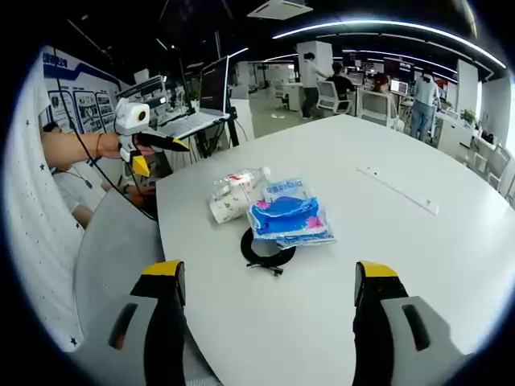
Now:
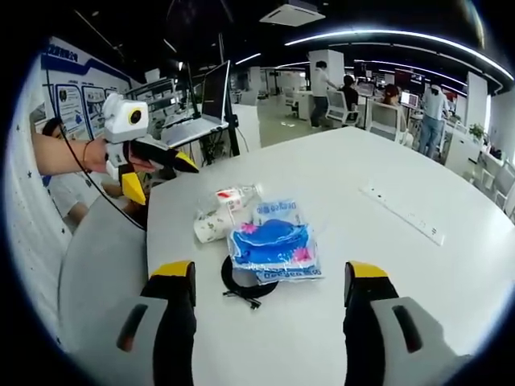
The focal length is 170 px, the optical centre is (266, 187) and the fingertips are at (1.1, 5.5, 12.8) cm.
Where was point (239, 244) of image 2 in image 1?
[258, 217]
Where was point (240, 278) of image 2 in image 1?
[259, 249]
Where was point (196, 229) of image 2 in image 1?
[213, 209]
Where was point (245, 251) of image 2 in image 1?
[263, 223]
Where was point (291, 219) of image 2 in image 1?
[299, 195]
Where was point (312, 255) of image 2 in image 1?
[323, 223]
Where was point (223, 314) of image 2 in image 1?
[247, 285]
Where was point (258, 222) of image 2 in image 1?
[270, 199]
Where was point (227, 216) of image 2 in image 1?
[242, 195]
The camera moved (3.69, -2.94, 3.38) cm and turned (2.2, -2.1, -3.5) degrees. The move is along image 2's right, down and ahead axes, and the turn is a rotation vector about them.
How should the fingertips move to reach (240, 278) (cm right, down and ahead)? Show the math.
Match in image 1: (259, 249)
Lens distortion: too large to triangulate
Estimated depth ≈ 26.8 cm
Right of the camera ≈ -4.6 cm
Down from the camera ≈ 16.2 cm
From the fingertips = (right, down, depth) - fingertips = (-4.6, 16.2, 26.8) - (1.1, 5.5, 12.8) = (-5.7, 10.7, 14.0) cm
If I closed now, would that point be between the fingertips? no
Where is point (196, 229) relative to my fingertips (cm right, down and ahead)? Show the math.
Match in image 1: (213, 209)
Lens distortion: too large to triangulate
Estimated depth ≈ 30.9 cm
Right of the camera ≈ -13.7 cm
Down from the camera ≈ 8.3 cm
From the fingertips = (right, down, depth) - fingertips = (-13.7, 8.3, 30.9) - (1.1, 5.5, 12.8) = (-14.8, 2.8, 18.1) cm
If I closed now, would that point be between the fingertips? no
